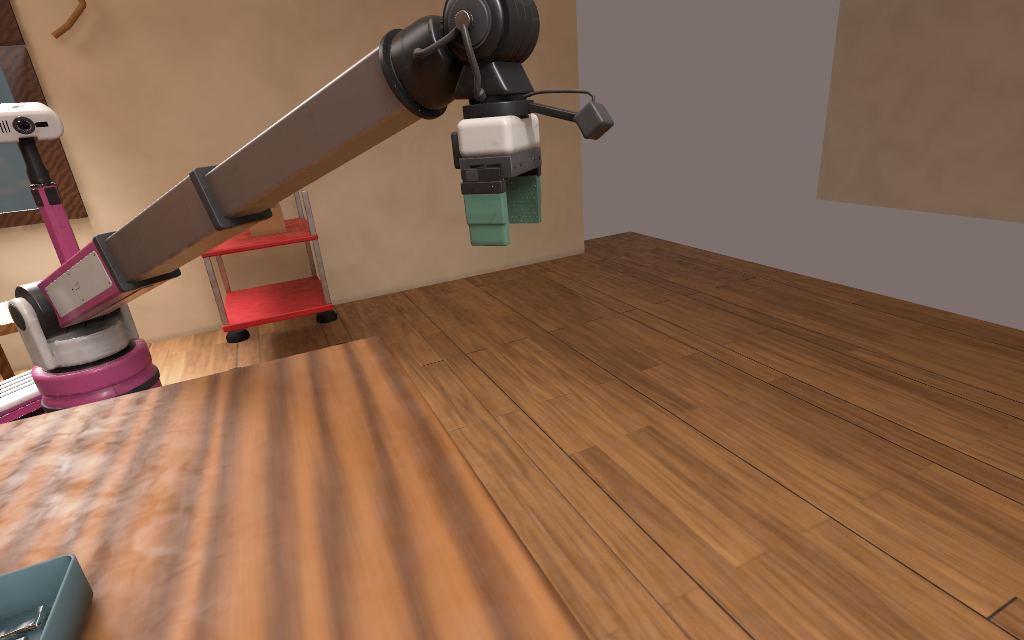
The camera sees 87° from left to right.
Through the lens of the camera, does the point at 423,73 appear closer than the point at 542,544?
Yes

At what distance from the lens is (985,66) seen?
14.927 feet

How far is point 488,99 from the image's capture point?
0.499 metres

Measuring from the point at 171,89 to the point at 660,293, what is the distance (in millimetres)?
3289

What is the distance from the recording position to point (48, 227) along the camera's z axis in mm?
1396

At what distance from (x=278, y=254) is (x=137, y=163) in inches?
37.00

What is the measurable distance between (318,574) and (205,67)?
366.5cm

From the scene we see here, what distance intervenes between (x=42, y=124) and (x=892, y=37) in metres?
6.483

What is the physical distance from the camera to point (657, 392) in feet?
8.003

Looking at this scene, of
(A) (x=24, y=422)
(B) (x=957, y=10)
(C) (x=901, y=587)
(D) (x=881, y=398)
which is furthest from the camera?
(B) (x=957, y=10)

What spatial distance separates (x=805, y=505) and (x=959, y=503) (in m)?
0.453

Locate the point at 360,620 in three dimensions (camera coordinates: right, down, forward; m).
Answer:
(-0.127, 0.253, 0.455)

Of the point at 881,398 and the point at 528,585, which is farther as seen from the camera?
the point at 881,398

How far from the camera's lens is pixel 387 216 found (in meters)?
3.982

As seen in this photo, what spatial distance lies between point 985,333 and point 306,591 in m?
3.405

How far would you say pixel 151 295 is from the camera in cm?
348.7

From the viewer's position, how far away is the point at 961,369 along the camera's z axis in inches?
94.89

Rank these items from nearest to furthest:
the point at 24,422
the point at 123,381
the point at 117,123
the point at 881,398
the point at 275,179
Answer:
the point at 275,179, the point at 24,422, the point at 123,381, the point at 881,398, the point at 117,123

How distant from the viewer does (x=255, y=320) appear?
2.858 metres

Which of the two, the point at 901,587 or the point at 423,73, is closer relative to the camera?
the point at 423,73

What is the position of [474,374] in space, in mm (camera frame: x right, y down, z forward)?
(-191, 278, 2756)

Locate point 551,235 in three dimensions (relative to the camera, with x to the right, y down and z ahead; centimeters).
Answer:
(33.8, -72.3, 462.2)

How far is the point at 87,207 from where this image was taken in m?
3.213
